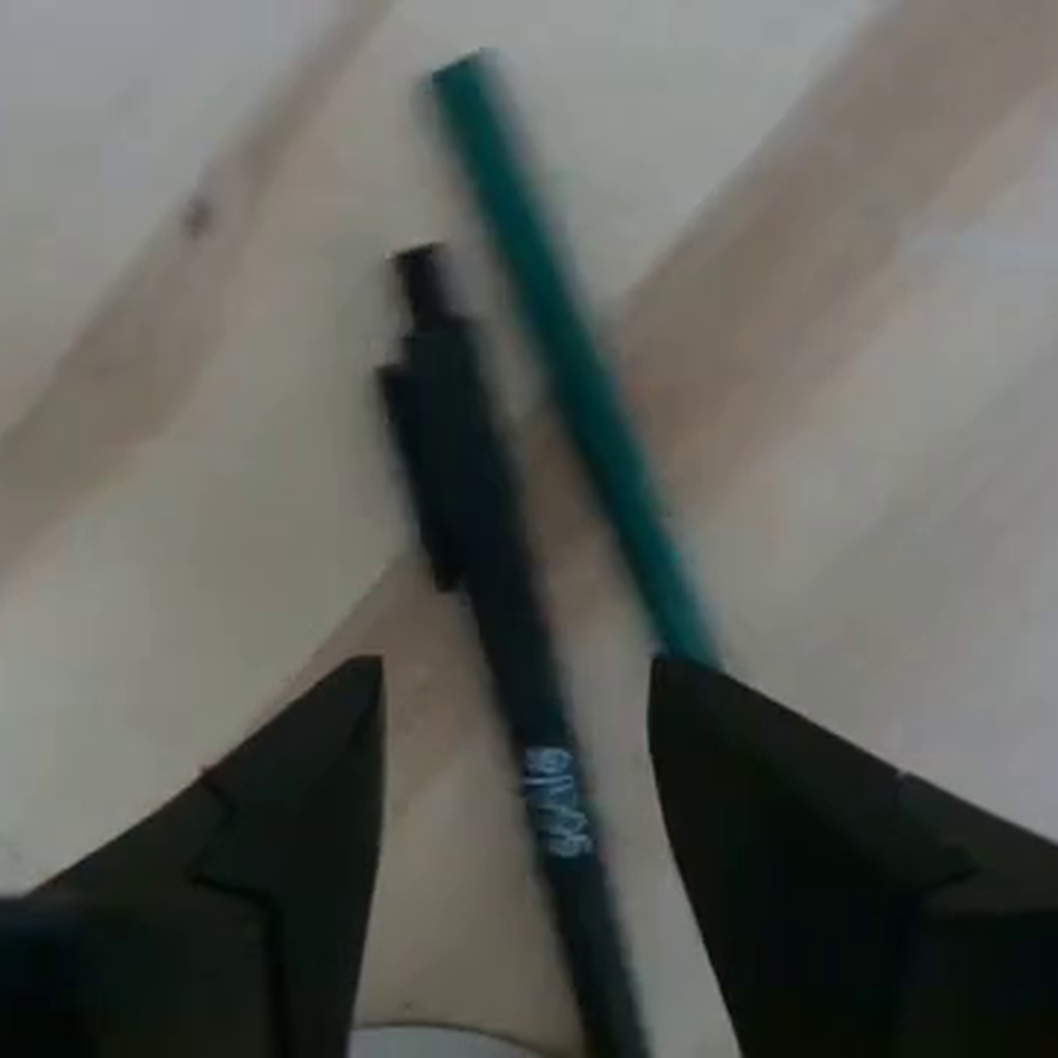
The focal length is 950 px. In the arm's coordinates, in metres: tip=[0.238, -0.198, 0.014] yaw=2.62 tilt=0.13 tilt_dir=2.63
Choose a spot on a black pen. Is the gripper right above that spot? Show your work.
Black pen: at (527, 697)
Going straight down, the gripper lands at: (490, 616)
Error right in the image ≈ 0.005 m
Error up in the image ≈ -0.012 m
Image right, in the arm's axes = (cos(yaw), sin(yaw)) = (cos(2.62), sin(2.62)) = (-0.867, 0.498)
Image up, in the arm's axes = (-sin(yaw), cos(yaw)) = (-0.498, -0.867)
Move = error right × image right + error up × image up = 0.005 × (-0.867, 0.498) + (-0.012) × (-0.498, -0.867) = (0.002, 0.013) m
Target = tip + move = (0.238, -0.198) + (0.002, 0.013) = (0.240, -0.185) m
Length of the move = √(0.002² + 0.013²) = 0.013 m
Lined up (within 0.02 m)? 0.013 < 0.02, so yes
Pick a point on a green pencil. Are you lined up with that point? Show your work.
Green pencil: at (565, 351)
Going straight down, the gripper lands at: (490, 616)
Error right in the image ≈ 0.010 m
Error up in the image ≈ 0.036 m
Image right, in the arm's axes = (cos(yaw), sin(yaw)) = (cos(2.62), sin(2.62)) = (-0.867, 0.498)
Image up, in the arm's axes = (-sin(yaw), cos(yaw)) = (-0.498, -0.867)
Move = error right × image right + error up × image up = 0.010 × (-0.867, 0.498) + 0.036 × (-0.498, -0.867) = (-0.027, -0.026) m
Target = tip + move = (0.238, -0.198) + (-0.027, -0.026) = (0.211, -0.224) m
Length of the move = √((-0.027)² + (-0.026)²) = 0.037 m
Lined up (within 0.02 m)? 0.037 ≥ 0.02, so no
